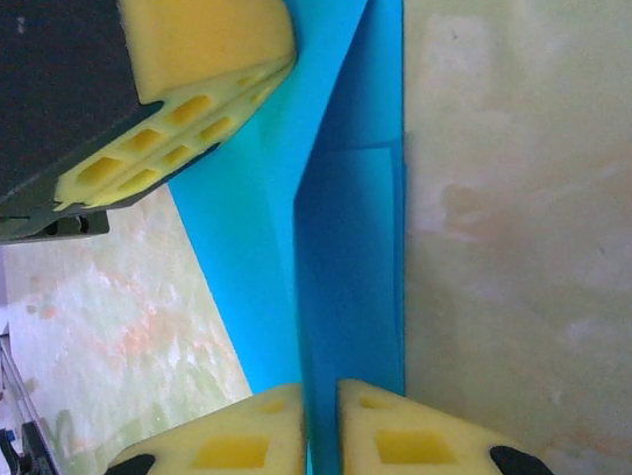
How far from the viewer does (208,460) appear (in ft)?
0.231

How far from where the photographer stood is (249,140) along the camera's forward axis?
0.120 m

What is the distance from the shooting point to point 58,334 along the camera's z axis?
13.07 inches

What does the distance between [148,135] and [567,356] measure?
0.088 m

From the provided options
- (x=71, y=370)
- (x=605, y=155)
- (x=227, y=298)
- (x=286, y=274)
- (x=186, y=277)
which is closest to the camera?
(x=605, y=155)

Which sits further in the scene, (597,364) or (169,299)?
(169,299)

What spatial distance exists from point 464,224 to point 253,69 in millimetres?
53

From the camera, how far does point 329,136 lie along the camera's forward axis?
97 mm

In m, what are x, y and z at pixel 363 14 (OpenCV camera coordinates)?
(0.009, -0.043, 0.087)

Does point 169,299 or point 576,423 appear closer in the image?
point 576,423

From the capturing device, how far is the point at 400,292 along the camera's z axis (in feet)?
0.289

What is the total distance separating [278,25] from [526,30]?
0.052 meters

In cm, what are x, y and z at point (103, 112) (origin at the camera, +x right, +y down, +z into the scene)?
(-3.8, -2.2, 7.9)

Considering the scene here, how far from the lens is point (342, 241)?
0.318 feet

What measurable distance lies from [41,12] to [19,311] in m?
0.493

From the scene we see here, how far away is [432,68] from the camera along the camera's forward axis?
7.8 cm

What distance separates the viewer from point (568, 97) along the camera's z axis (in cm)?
6.3

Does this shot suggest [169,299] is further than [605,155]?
Yes

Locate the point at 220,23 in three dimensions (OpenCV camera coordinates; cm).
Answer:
(-1.9, -4.2, 8.8)

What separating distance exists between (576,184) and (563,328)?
0.069 ft

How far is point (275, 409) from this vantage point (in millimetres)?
79

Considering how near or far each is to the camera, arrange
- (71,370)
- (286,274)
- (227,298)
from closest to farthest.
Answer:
(286,274)
(227,298)
(71,370)

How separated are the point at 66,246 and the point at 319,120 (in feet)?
0.826
